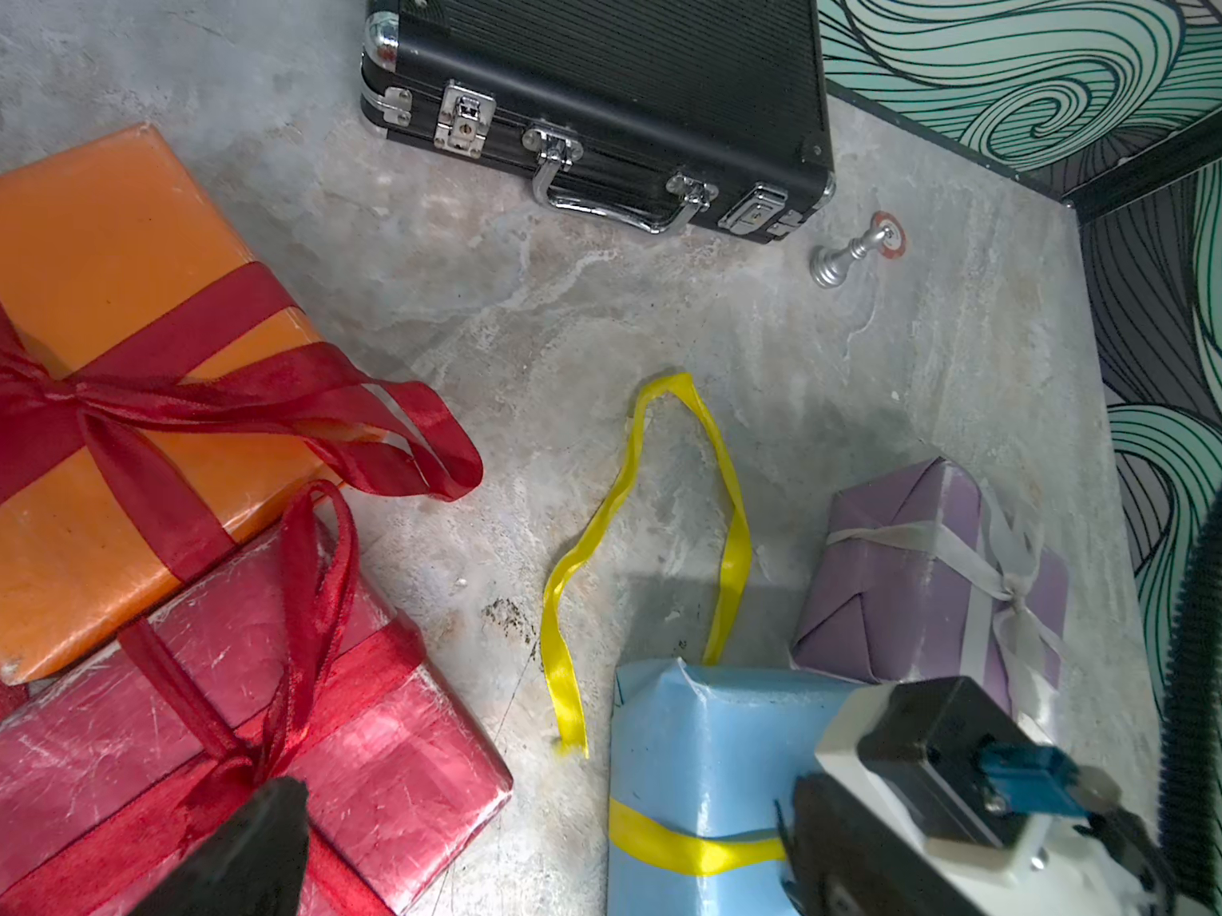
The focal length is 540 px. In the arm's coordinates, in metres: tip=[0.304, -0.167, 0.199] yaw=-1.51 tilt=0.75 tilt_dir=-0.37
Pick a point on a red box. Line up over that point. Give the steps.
Red box: at (406, 776)
Spot straight below the gripper: (434, 695)
Error right in the image ≈ -0.009 m
Error up in the image ≈ -0.027 m
Image right, in the arm's axes = (cos(yaw), sin(yaw)) = (cos(-1.51), sin(-1.51)) = (0.061, -0.998)
Image up, in the arm's axes = (-sin(yaw), cos(yaw)) = (0.998, 0.061)
Move = error right · image right + error up · image up = -0.009 · (0.061, -0.998) + (-0.027) · (0.998, 0.061) = (-0.027, 0.007) m
Target = tip + move = (0.304, -0.167) + (-0.027, 0.007) = (0.277, -0.160) m
Length of the move = √((-0.027)² + 0.007²) = 0.028 m
Already lined up (within 0.02 m)? 0.028 ≥ 0.02, so no
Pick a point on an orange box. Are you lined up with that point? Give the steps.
Orange box: at (92, 234)
Spot straight below the gripper: (434, 695)
Error right in the image ≈ -0.123 m
Error up in the image ≈ 0.148 m
Image right, in the arm's axes = (cos(yaw), sin(yaw)) = (cos(-1.51), sin(-1.51)) = (0.061, -0.998)
Image up, in the arm's axes = (-sin(yaw), cos(yaw)) = (0.998, 0.061)
Move = error right · image right + error up · image up = -0.123 · (0.061, -0.998) + 0.148 · (0.998, 0.061) = (0.140, 0.132) m
Target = tip + move = (0.304, -0.167) + (0.140, 0.132) = (0.444, -0.035) m
Length of the move = √(0.140² + 0.132²) = 0.192 m
Lined up (within 0.02 m)? 0.192 ≥ 0.02, so no
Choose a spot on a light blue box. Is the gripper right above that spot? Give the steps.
Light blue box: at (715, 733)
Spot straight below the gripper: (434, 695)
Error right in the image ≈ 0.125 m
Error up in the image ≈ -0.023 m
Image right, in the arm's axes = (cos(yaw), sin(yaw)) = (cos(-1.51), sin(-1.51)) = (0.061, -0.998)
Image up, in the arm's axes = (-sin(yaw), cos(yaw)) = (0.998, 0.061)
Move = error right · image right + error up · image up = 0.125 · (0.061, -0.998) + (-0.023) · (0.998, 0.061) = (-0.015, -0.126) m
Target = tip + move = (0.304, -0.167) + (-0.015, -0.126) = (0.289, -0.293) m
Length of the move = √((-0.015)² + (-0.126)²) = 0.127 m
Lined up (within 0.02 m)? 0.127 ≥ 0.02, so no
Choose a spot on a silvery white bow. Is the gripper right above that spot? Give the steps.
Silvery white bow: at (997, 564)
Spot straight below the gripper: (434, 695)
Error right in the image ≈ 0.342 m
Error up in the image ≈ 0.053 m
Image right, in the arm's axes = (cos(yaw), sin(yaw)) = (cos(-1.51), sin(-1.51)) = (0.061, -0.998)
Image up, in the arm's axes = (-sin(yaw), cos(yaw)) = (0.998, 0.061)
Move = error right · image right + error up · image up = 0.342 · (0.061, -0.998) + 0.053 · (0.998, 0.061) = (0.074, -0.338) m
Target = tip + move = (0.304, -0.167) + (0.074, -0.338) = (0.378, -0.505) m
Length of the move = √(0.074² + (-0.338)²) = 0.346 m
Lined up (within 0.02 m)? 0.346 ≥ 0.02, so no
